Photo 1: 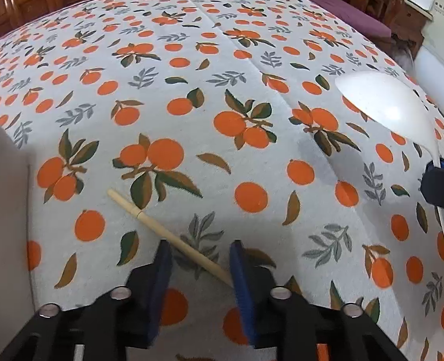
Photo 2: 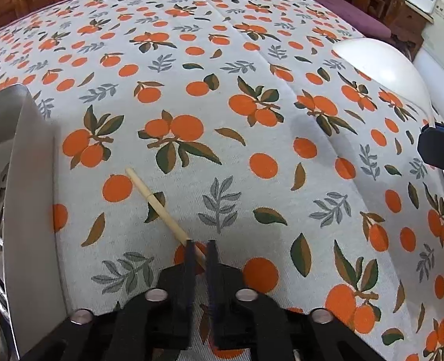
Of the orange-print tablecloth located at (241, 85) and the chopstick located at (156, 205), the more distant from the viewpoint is the orange-print tablecloth.
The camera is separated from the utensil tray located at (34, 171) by 11.6 centimeters.
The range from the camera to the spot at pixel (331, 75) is 24.9 centimeters.
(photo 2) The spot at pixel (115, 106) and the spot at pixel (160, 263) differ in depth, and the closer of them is the spot at pixel (160, 263).
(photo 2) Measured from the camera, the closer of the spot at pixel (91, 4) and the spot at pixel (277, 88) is the spot at pixel (277, 88).
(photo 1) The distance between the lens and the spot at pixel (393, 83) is 8.8 centimeters.
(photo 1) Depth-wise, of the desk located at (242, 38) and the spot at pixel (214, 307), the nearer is the spot at pixel (214, 307).
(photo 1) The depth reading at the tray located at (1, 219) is 9.4 centimeters.
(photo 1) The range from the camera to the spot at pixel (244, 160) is 16.3 centimeters.
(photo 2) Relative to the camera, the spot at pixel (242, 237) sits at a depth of 14.2 centimeters.
